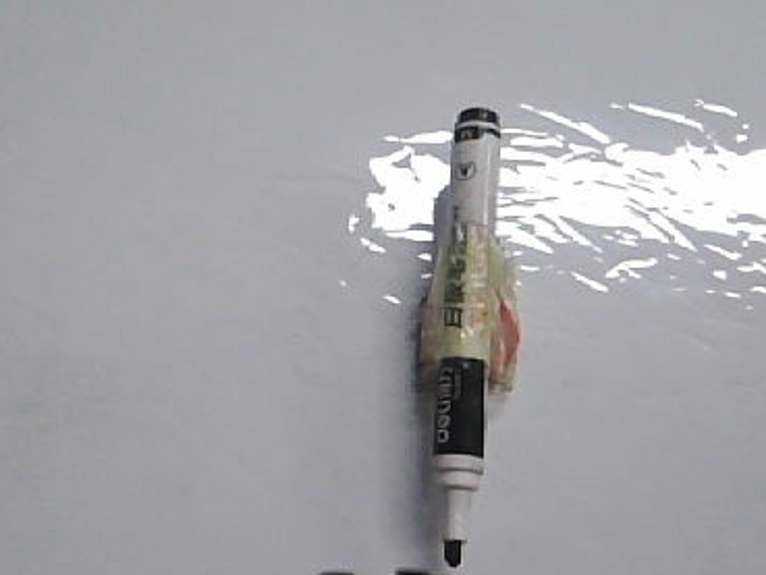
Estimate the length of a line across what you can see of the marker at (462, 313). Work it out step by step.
Physical span ~ 13.6 cm
Opposite edges: (453, 565), (470, 109)
Span in pixels = sqrt((470 - 453)**2 + (565 - 109)**2) = 456 px
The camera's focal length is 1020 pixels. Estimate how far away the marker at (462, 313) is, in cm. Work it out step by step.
Distance from the camera = focal length * physical span / span in pixels = 1020 * 13.6 / 456 = 30.4 cm
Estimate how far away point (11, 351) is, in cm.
30.5
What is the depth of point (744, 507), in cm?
30.5
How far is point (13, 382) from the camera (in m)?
0.301
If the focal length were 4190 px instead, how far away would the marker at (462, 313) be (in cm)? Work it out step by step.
Distance from the camera = focal length * physical span / span in pixels = 4190 * 13.6 / 456 = 125.0 cm
